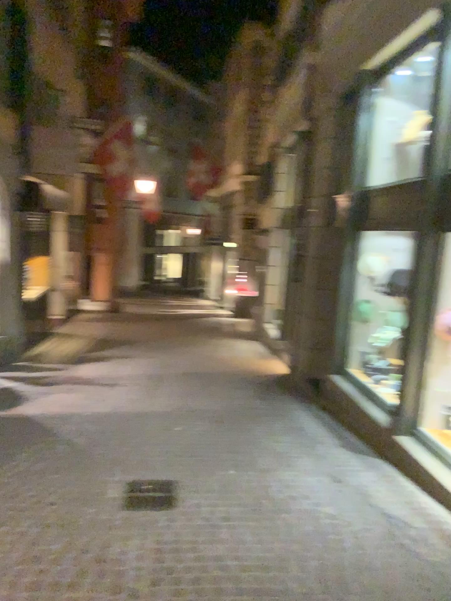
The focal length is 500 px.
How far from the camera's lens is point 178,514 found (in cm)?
343

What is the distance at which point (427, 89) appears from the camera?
14.4ft

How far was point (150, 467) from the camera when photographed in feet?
13.8

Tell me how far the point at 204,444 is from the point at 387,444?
1.71 meters

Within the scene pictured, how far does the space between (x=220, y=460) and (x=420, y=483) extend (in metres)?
1.66

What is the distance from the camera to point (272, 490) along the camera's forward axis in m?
3.86

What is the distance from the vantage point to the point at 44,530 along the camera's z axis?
3102mm

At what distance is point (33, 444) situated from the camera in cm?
451

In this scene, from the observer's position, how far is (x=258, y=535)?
319 centimetres

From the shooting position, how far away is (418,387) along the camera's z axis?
15.2 feet

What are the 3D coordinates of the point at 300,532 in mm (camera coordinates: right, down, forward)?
(494, 1553, 3238)

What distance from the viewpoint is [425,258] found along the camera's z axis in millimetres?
4379

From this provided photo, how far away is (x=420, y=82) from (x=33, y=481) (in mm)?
4741

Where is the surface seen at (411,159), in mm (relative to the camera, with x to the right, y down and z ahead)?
(1695, -1221, 4531)

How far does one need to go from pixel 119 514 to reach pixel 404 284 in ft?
10.3

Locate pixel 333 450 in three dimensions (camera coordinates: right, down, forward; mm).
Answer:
(1047, 1509, 4793)
